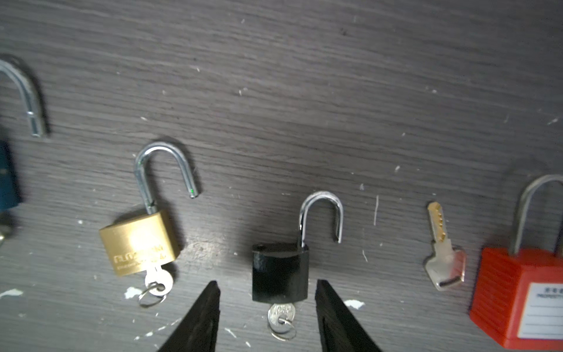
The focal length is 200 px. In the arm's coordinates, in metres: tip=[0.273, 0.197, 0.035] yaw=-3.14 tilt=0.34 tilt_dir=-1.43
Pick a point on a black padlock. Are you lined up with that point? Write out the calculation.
Black padlock: at (279, 271)
Spot straight below the gripper: (267, 276)
Offset right in the image: about 0.006 m
Offset up in the image: about 0.003 m
Image right, in the arm's axes = (cos(yaw), sin(yaw)) = (cos(-3.14), sin(-3.14)) = (-1.000, -0.002)
Image up, in the arm's axes = (-sin(yaw), cos(yaw)) = (0.002, -1.000)
Move = offset right * image right + offset up * image up = 0.006 * (-1.000, -0.002) + 0.003 * (0.002, -1.000) = (-0.006, -0.003) m
Target = tip + move = (0.273, 0.197) + (-0.006, -0.003) = (0.267, 0.194) m
Distance to move = sqrt((-0.006)^2 + (-0.003)^2) = 0.007 m
Lined up (within 0.02 m)? 0.007 < 0.02, so yes
